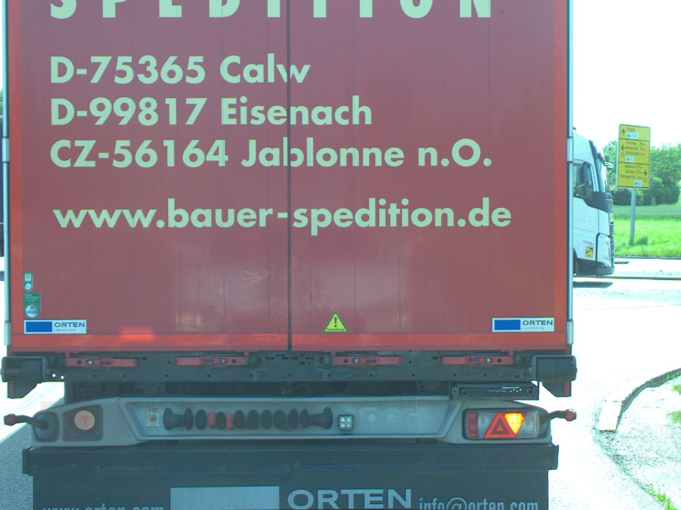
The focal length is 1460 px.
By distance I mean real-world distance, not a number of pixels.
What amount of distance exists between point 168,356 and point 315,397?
2.87 m

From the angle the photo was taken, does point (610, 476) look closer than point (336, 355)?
No

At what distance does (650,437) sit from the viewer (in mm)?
10802

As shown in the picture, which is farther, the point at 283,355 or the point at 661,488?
the point at 661,488

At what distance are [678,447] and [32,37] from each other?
5965 mm

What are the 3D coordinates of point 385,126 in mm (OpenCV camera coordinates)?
(208, -582, 6655)

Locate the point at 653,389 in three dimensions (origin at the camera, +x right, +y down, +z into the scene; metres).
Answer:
(2.78, 1.19, 12.92)

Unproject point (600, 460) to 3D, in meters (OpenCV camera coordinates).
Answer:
(1.69, 1.32, 9.48)

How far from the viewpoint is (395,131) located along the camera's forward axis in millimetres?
6561

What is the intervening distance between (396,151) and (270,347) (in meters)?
1.03

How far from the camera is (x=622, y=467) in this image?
364 inches

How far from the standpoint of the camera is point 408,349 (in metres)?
6.46

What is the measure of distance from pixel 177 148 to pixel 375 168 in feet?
2.99

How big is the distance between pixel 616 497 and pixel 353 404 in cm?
161

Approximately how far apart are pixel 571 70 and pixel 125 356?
2350mm

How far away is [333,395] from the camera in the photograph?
8.65 m

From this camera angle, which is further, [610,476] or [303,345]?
[610,476]

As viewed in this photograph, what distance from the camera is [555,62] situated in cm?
647

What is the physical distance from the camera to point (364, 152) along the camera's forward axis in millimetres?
6588

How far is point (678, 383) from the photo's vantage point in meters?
14.2

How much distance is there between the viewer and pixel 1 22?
21.2 feet
